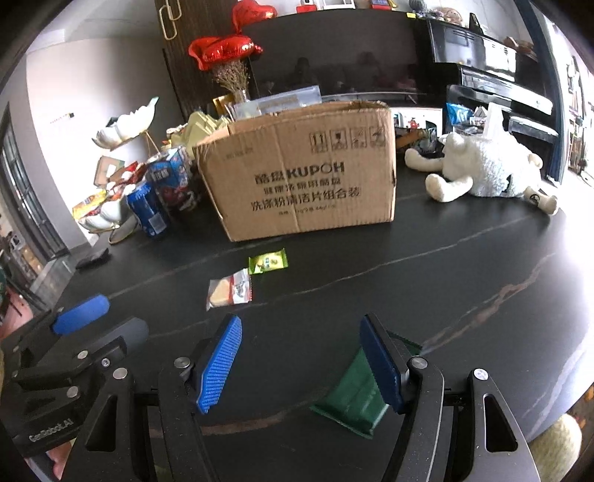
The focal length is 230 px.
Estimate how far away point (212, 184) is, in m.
0.255
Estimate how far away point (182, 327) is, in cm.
23.3
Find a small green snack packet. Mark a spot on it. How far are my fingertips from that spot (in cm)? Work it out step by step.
Where the fingertips would meet: at (302, 318), depth ~ 12.9 cm
Small green snack packet: at (269, 261), depth ~ 27.2 cm
Ahead = object depth - fingertip depth = 27.2 - 12.9 = 14.3 cm
Right of the fingertips ~ -3.8 cm
Down from the fingertips ~ -2.8 cm
Distance = sqrt(ahead**2 + right**2 + down**2) = sqrt(14.3**2 + (-3.8)**2 + (-2.8)**2) = 15.1 cm
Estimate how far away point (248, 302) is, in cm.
24.4
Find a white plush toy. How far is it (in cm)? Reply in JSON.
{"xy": [483, 154], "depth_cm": 25.3}
